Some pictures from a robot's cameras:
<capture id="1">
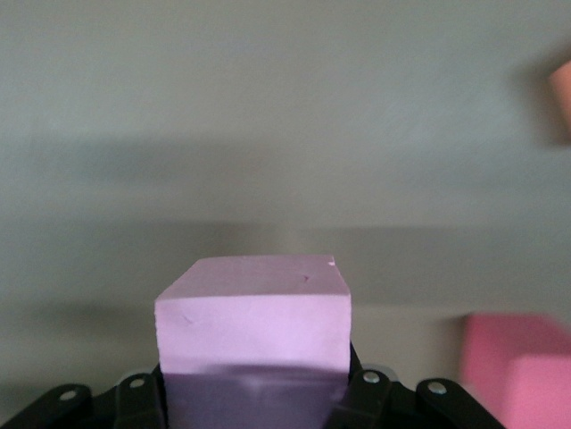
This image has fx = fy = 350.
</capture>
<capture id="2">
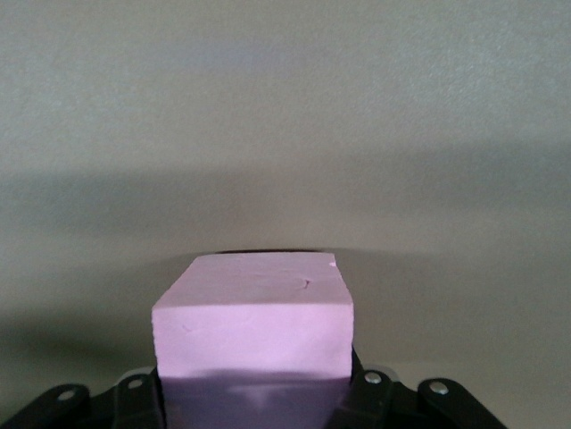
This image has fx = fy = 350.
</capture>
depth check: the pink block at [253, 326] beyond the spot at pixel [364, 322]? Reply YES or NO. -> NO
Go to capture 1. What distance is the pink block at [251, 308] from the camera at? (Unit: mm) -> about 109 millimeters
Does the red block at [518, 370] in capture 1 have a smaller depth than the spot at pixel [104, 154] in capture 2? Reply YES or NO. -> NO
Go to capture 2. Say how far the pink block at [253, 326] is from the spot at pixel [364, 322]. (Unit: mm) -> about 96 millimeters
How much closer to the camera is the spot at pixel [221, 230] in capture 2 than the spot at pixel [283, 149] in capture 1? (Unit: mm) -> 77 millimeters
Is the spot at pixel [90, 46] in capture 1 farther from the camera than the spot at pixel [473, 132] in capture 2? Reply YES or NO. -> YES
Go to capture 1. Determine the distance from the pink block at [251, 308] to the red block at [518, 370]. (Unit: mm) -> about 210 millimeters
